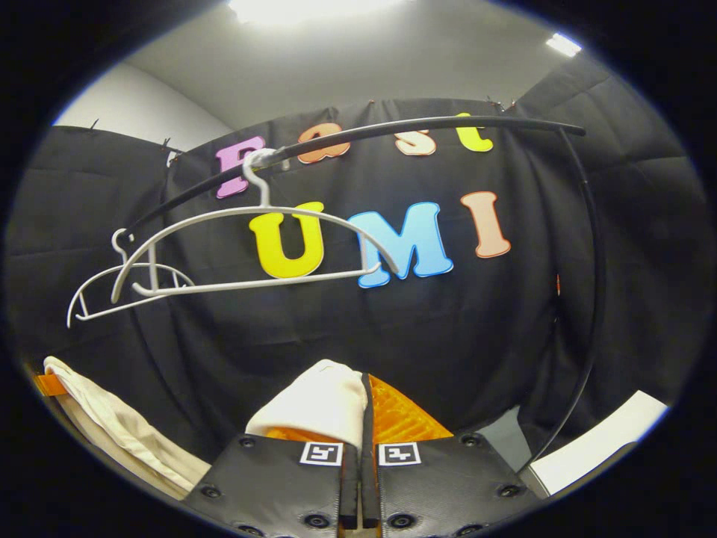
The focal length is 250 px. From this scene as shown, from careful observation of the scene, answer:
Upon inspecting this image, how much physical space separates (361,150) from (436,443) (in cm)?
101.6

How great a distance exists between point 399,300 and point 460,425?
89.7 centimetres

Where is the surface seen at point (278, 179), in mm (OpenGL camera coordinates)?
(-326, 418, -878)

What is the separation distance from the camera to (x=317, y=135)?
875 millimetres

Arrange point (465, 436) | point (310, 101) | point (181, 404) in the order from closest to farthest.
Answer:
point (465, 436), point (181, 404), point (310, 101)

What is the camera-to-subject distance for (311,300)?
33.67 inches

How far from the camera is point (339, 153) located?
86.9 cm

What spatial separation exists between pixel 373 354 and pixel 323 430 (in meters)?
0.827

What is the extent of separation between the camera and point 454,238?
839 millimetres

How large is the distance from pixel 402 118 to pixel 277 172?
62.4cm

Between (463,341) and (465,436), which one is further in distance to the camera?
(463,341)

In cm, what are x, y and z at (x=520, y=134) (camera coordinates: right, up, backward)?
(76.8, 73.3, -76.0)

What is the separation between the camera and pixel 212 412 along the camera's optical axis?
2.557 ft

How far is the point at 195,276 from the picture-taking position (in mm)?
836

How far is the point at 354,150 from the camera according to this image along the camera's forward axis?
866 millimetres

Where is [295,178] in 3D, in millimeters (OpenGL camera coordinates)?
(-254, 413, -876)

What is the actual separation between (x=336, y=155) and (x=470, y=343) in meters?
1.024

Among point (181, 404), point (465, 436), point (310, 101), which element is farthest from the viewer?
point (310, 101)

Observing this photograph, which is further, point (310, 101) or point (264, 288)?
point (310, 101)

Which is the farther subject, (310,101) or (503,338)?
(310,101)

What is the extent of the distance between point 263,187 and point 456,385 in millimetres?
1073

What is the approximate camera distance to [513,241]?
82.3 cm

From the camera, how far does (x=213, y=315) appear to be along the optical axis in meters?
0.840
